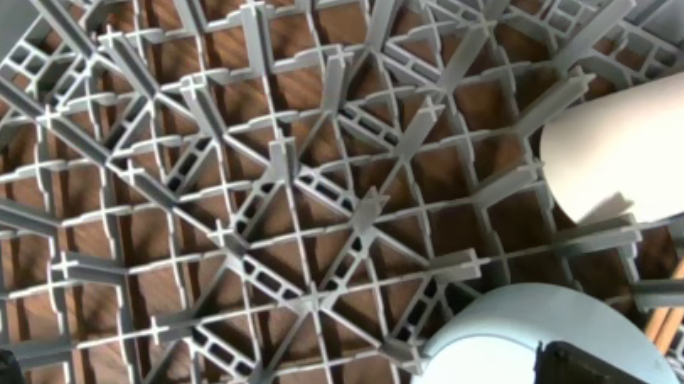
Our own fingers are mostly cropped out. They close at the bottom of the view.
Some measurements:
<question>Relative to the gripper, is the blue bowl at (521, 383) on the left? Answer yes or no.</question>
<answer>No</answer>
